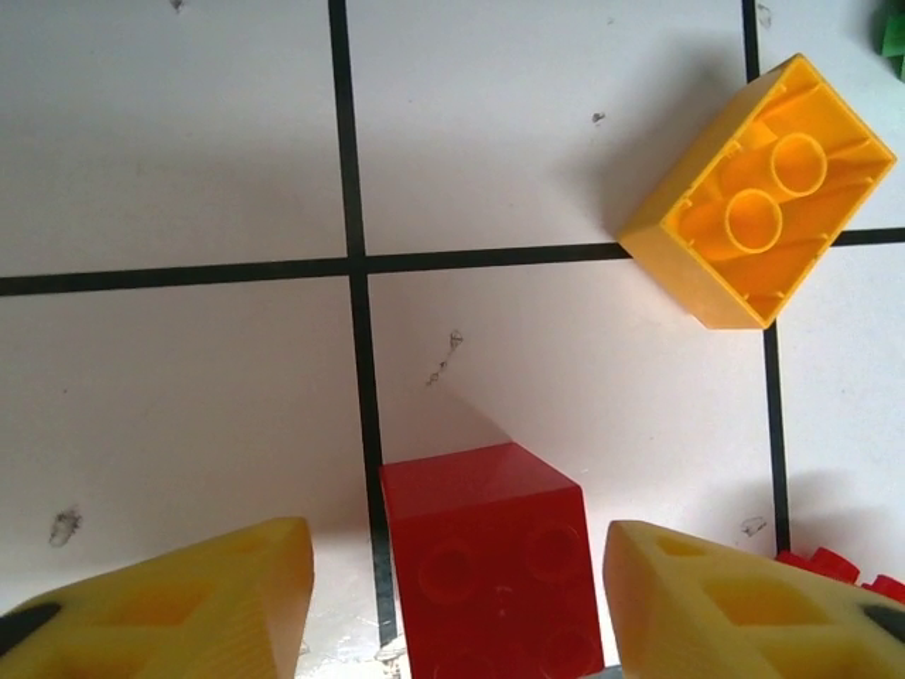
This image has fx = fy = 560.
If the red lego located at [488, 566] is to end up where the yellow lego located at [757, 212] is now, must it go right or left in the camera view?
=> right
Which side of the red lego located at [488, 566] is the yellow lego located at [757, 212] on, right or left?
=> right
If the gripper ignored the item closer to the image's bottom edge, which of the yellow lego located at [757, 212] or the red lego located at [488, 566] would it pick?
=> the yellow lego
